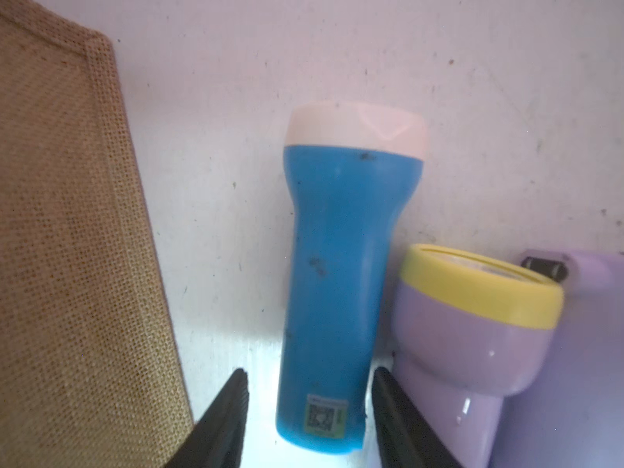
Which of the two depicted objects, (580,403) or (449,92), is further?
(449,92)

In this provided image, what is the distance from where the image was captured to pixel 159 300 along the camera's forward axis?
139 mm

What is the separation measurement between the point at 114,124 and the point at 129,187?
3.0 cm

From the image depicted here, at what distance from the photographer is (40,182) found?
111 millimetres

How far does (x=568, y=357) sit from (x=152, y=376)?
0.580 ft

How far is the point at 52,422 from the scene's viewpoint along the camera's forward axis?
10.9 centimetres

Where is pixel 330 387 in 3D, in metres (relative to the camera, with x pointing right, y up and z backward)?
(0.006, -0.050, -0.091)

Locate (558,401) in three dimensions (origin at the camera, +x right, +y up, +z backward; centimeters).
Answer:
(8.1, -5.1, -8.6)

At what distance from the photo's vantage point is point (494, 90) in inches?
4.11

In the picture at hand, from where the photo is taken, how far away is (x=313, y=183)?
8.2 centimetres

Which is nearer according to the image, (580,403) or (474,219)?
(580,403)

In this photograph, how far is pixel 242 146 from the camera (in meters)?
0.13

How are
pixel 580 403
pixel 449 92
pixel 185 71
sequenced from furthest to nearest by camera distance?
pixel 185 71
pixel 449 92
pixel 580 403

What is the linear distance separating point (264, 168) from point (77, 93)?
9.7 centimetres

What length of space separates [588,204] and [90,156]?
21.7 centimetres

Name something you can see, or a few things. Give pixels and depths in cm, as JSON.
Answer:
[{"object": "blue flashlight", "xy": [337, 264], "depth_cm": 8.7}, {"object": "bag", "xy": [48, 243], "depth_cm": 11.2}]

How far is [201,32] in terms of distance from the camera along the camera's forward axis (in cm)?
12.7

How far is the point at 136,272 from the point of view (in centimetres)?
13.6
